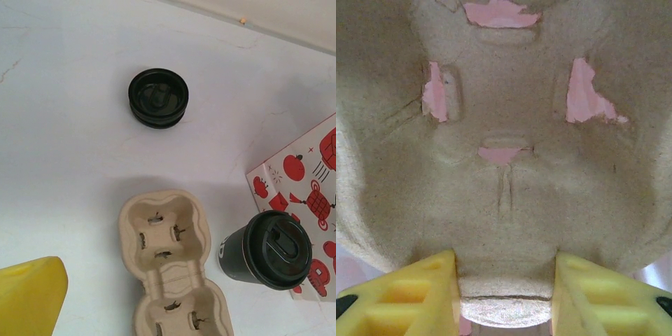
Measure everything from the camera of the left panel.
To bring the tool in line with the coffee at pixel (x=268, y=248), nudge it right.
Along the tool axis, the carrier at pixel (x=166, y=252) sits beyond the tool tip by 20.6 cm.
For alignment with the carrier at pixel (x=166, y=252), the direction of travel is left.
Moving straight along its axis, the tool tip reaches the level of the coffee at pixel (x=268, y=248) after 15.9 cm.
